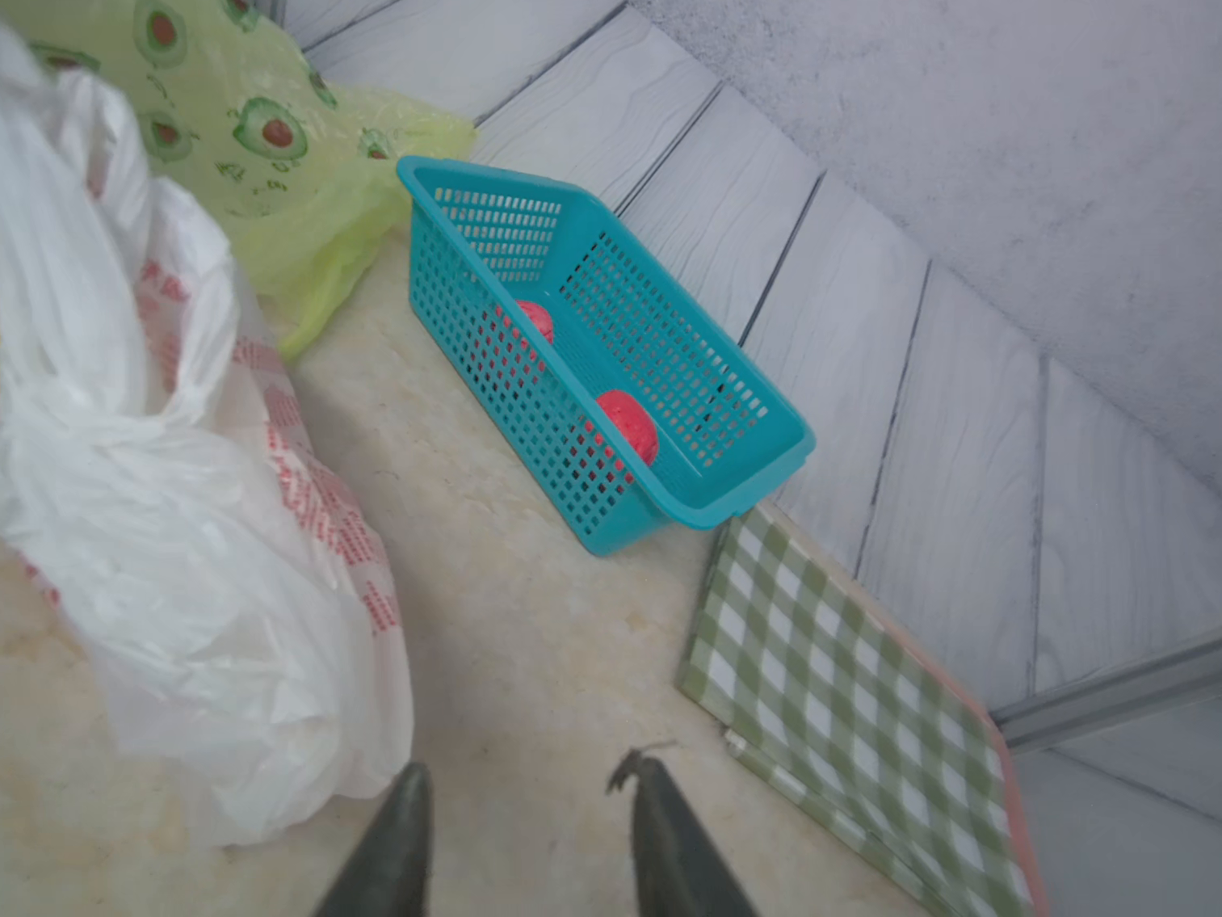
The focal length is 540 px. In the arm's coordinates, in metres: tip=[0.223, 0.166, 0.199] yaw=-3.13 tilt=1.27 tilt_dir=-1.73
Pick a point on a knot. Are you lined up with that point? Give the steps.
Knot: pixel (115, 420)
Going straight down, the gripper lands at: (318, 905)
Offset right in the image ≈ -0.097 m
Offset up in the image ≈ 0.066 m
Image right, in the arm's axes = (cos(yaw), sin(yaw)) = (cos(-3.13), sin(-3.13)) = (-1.000, -0.012)
Image up, in the arm's axes = (-sin(yaw), cos(yaw)) = (0.012, -1.000)
Move = offset right × image right + offset up × image up = -0.097 × (-1.000, -0.012) + 0.066 × (0.012, -1.000) = (0.098, -0.065) m
Target = tip + move = (0.223, 0.166) + (0.098, -0.065) = (0.321, 0.101) m
Length of the move = √(0.098² + (-0.065)²) = 0.118 m
Lined up (within 0.02 m)? 0.118 ≥ 0.02, so no
